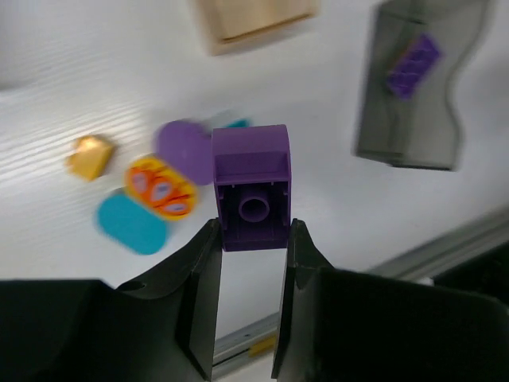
A grasp on the purple block located at 254,180 requires a jaw opening of about 3.1 centimeters.
Judging by eye, the purple block located at 254,180 is 12.3 centimeters from the camera.
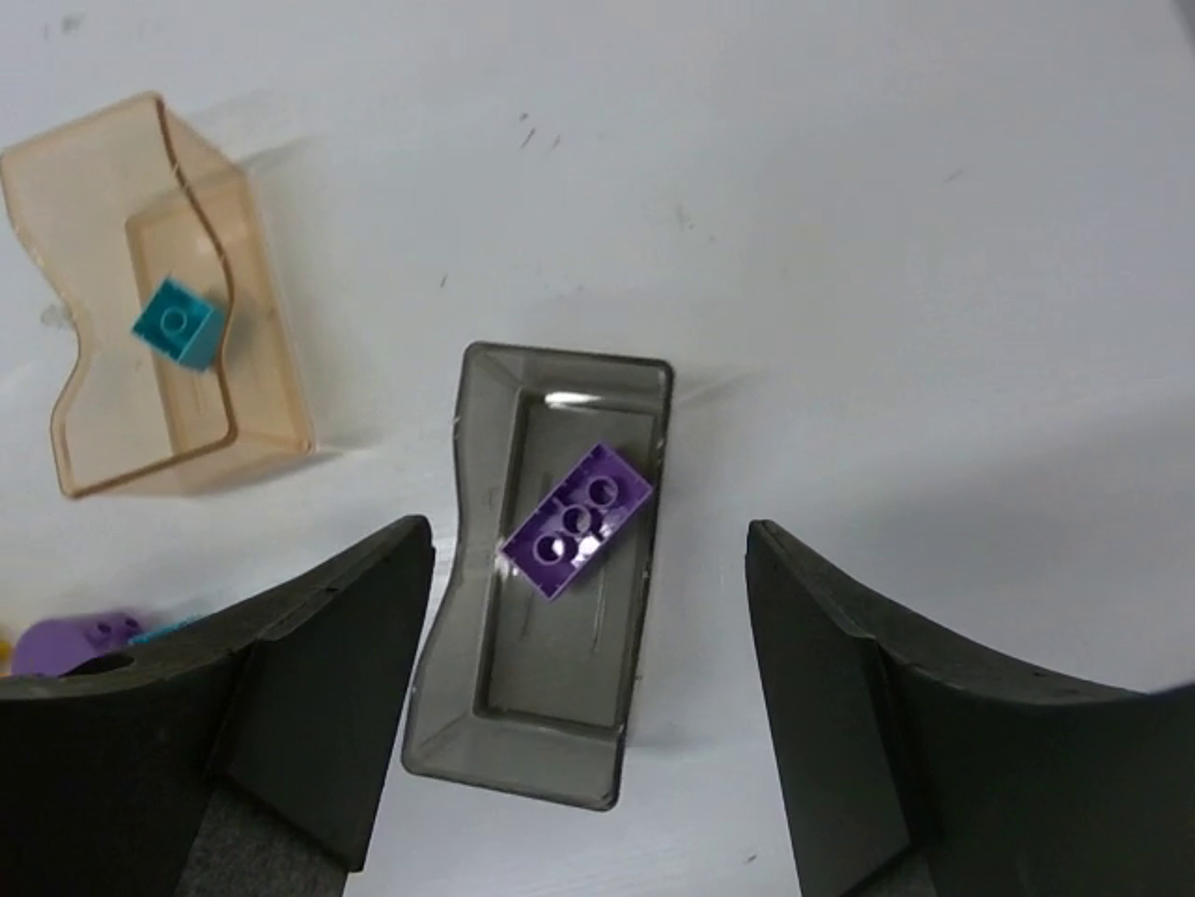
A grasp on the dark grey box located at 561,357 requires a jaw opening of about 8.4 centimeters.
Judging by eye, the flat purple brick located at 579,522 is 30.6 centimeters from the camera.
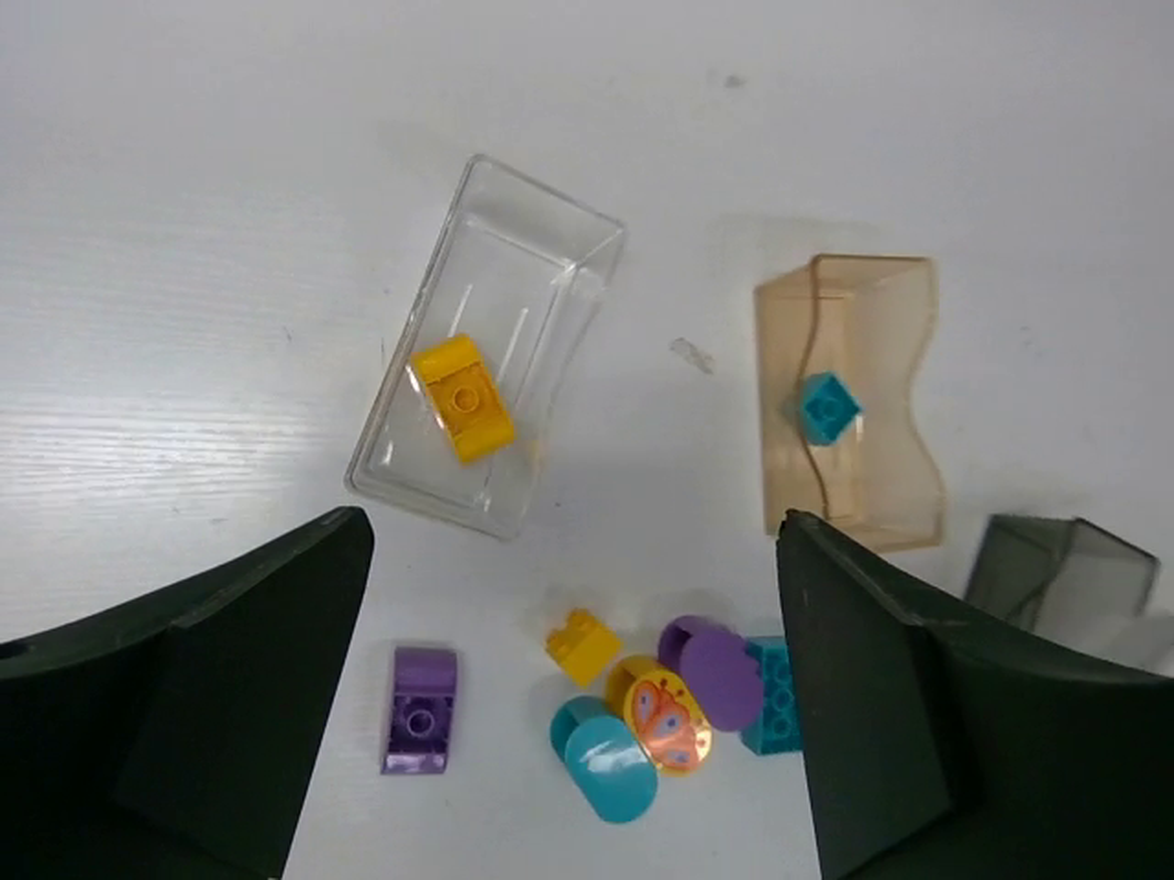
A grasp on the small yellow brick located at 584,646 requires a jaw opening of about 3.2 centimeters.
Judging by eye, the tan box located at 881,367 is 44.2 centimeters from the camera.
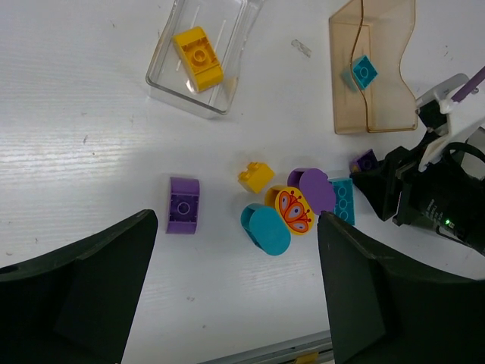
Judging by eye, the purple brick located at 183,205 is 32.0 centimeters from the camera.
